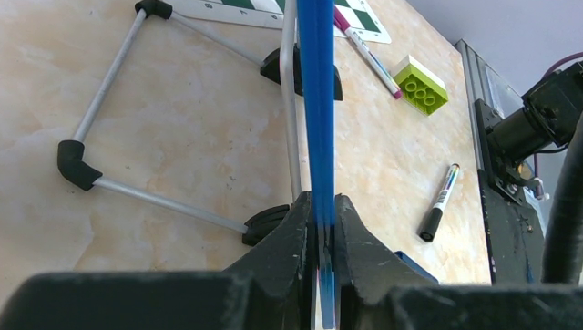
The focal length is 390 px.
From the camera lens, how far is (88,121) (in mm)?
211

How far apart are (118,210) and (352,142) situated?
20.8 centimetres

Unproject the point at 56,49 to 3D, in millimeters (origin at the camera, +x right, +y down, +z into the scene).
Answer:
(-128, -63, 223)

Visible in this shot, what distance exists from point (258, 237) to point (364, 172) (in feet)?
0.470

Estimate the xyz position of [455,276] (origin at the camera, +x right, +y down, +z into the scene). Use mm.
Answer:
(144, 98, 335)

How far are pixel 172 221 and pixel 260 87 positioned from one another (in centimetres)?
13.8

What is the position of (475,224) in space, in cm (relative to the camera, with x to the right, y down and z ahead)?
(19.5, 6.3, 40.4)

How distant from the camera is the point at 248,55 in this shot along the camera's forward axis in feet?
1.038

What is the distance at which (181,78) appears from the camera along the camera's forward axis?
26.6 centimetres

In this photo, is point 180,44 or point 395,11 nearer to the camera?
point 180,44

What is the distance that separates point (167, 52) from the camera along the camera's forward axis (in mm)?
271

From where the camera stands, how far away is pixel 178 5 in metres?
0.303

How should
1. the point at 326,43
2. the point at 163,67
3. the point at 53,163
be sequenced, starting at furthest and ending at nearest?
1. the point at 163,67
2. the point at 53,163
3. the point at 326,43

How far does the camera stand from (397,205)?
0.338 meters

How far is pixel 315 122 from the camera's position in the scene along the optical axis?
0.085 m

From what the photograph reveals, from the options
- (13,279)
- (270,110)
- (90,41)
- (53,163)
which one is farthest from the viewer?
(270,110)

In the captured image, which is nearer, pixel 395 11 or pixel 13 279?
pixel 13 279

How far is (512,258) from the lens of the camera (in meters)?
0.407

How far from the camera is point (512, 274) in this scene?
0.390 m

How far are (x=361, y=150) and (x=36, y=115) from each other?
0.239 m

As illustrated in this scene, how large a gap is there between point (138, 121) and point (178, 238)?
0.072 m
